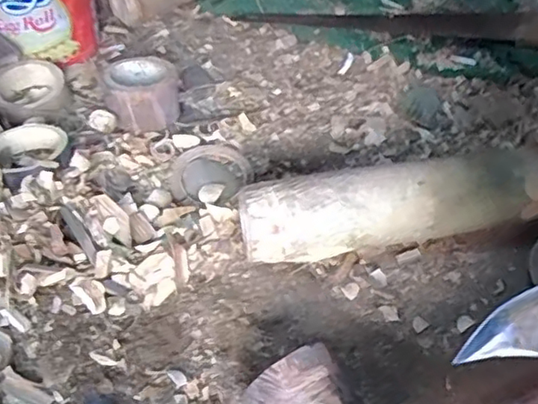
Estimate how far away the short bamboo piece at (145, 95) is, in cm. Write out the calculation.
Endpoints: (104, 94), (179, 94)
Real size ≈ 8.0 cm
Size in the image = 179 - 104 = 75 px
Focal length ≈ 600 px
Depth = focal length × real size / size in the image = 600 × 8.0 / 75 = 64.0 cm
